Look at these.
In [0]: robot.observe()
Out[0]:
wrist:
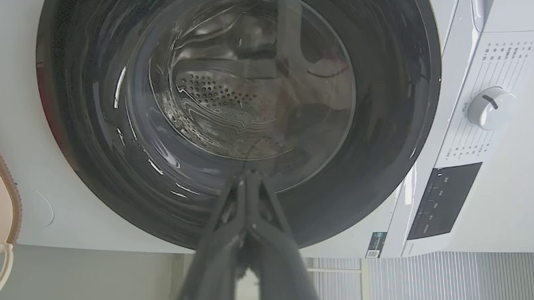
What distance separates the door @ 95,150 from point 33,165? About 14.6 centimeters apart.
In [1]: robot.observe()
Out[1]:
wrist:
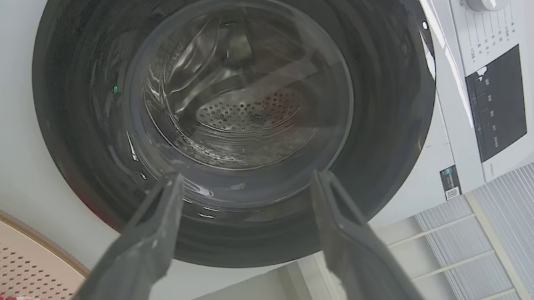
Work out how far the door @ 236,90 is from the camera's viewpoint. It's about 49.2 centimeters away.
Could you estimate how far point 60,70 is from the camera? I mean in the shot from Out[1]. The camera is 37.3 centimeters from point 60,70.
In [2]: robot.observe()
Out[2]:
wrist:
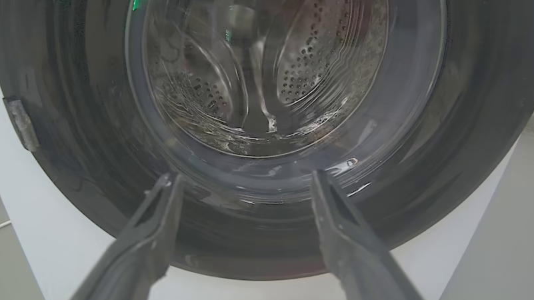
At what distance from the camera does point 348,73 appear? Estimated at 39.7 centimeters.
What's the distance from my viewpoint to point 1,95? Roughly 27.9 centimeters.
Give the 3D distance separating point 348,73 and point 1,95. Roughly 35.7 centimeters in a straight line.
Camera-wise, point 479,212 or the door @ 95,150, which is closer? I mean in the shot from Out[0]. The door @ 95,150 is nearer the lens.
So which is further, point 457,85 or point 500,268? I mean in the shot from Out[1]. I think point 500,268.
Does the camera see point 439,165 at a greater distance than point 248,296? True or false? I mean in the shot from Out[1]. False
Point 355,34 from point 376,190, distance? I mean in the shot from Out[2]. Straight line: 17.8 centimeters.
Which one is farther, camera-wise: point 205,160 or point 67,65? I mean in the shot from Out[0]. Point 205,160 is the farther one.
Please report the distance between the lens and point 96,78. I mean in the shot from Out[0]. It's roughly 40.9 centimeters from the lens.
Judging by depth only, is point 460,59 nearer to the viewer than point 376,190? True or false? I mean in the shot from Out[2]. True
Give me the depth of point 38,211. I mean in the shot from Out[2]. Around 34.5 centimeters.
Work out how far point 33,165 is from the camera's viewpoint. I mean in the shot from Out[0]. The depth is 50.4 centimeters.
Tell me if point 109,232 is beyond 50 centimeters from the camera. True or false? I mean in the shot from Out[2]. False
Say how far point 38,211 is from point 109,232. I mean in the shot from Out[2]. About 9.1 centimeters apart.
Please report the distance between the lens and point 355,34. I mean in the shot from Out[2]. Roughly 37.1 centimeters from the viewpoint.
